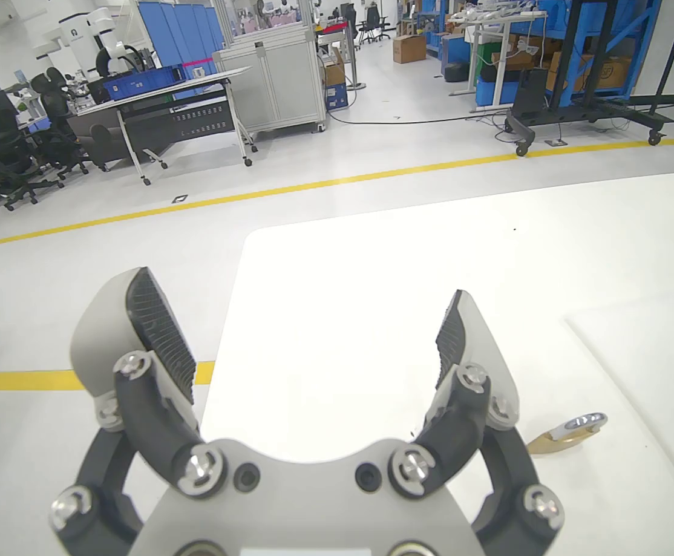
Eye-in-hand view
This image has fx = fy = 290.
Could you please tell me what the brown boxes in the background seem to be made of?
Cardboard

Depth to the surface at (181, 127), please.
Roughly 2.49 m

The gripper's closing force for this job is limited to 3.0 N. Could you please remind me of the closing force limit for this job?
The closing force limit is 3.0 N.

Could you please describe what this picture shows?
A two-fingered grey and black gripper is held open over a white tabletop with a small gold and silver object on it, in a large workshop with desks, chairs, boxes and equipment.

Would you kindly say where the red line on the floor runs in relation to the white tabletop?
The floor line is yellow, not red; it runs behind and beside the tabletop.

